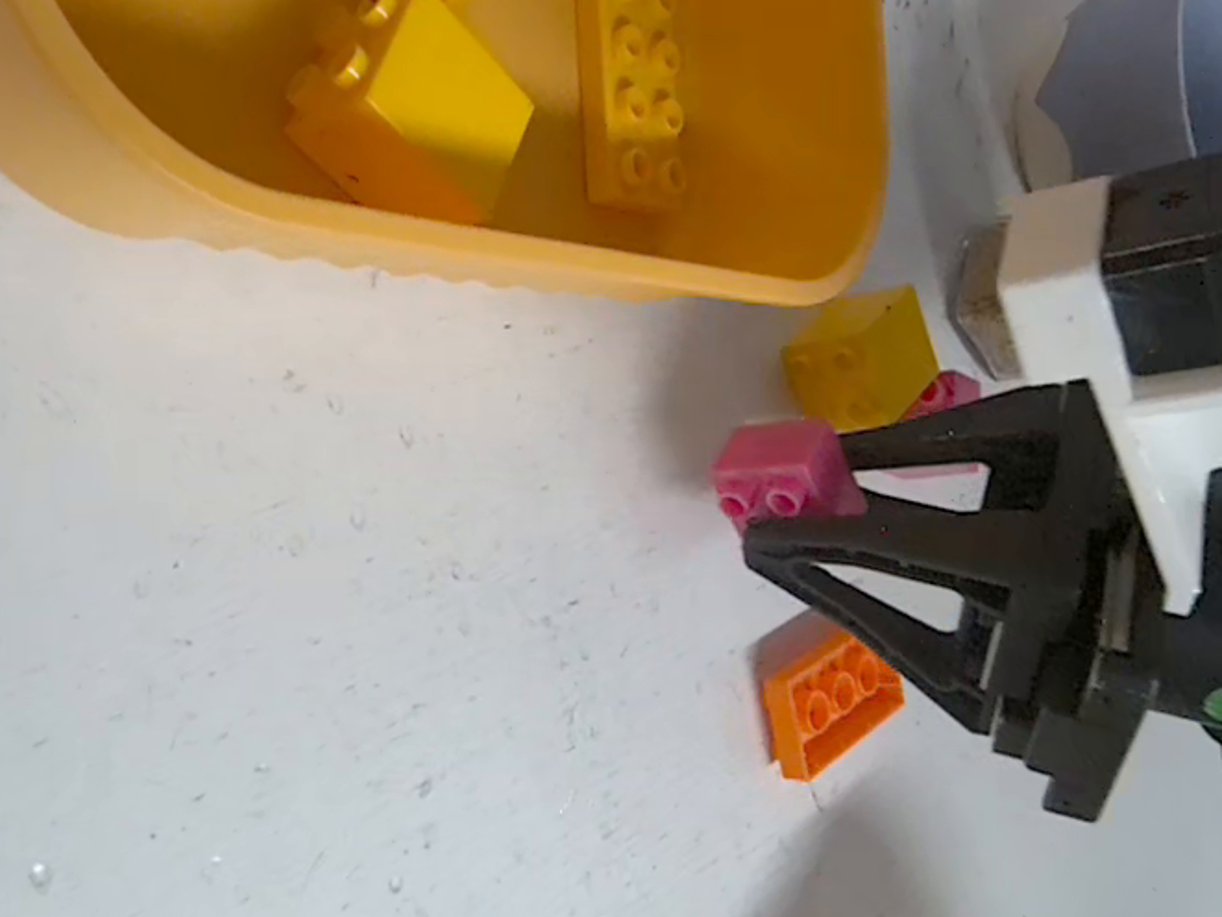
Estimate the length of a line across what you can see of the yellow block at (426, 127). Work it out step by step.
True size ≈ 4.7 cm
Edge pixels: (329, 37), (497, 193)
Size in pixels = √((497 − 329)² + (193 − 37)²) = 229 px
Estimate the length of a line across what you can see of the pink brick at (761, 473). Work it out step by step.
True size ≈ 3.6 cm
Edge pixels: (712, 479), (846, 464)
Size in pixels = √((846 − 712)² + (479 − 464)²) = 135 px
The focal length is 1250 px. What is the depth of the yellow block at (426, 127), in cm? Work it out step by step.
Distance from the camera = focal length × true size ÷ size in pixels = 1250 × 4.7 ÷ 229 = 25.7 cm
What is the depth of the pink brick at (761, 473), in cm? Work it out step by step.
Distance from the camera = focal length × true size ÷ size in pixels = 1250 × 3.6 ÷ 135 = 33.3 cm
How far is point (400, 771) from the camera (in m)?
0.297
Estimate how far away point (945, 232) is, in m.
0.503
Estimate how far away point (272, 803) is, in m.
0.272
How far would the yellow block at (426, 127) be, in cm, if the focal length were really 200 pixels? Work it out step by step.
Distance from the camera = focal length × true size ÷ size in pixels = 200 × 4.7 ÷ 229 = 4.1 cm
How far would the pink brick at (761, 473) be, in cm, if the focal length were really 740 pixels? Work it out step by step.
Distance from the camera = focal length × true size ÷ size in pixels = 740 × 3.6 ÷ 135 = 19.7 cm
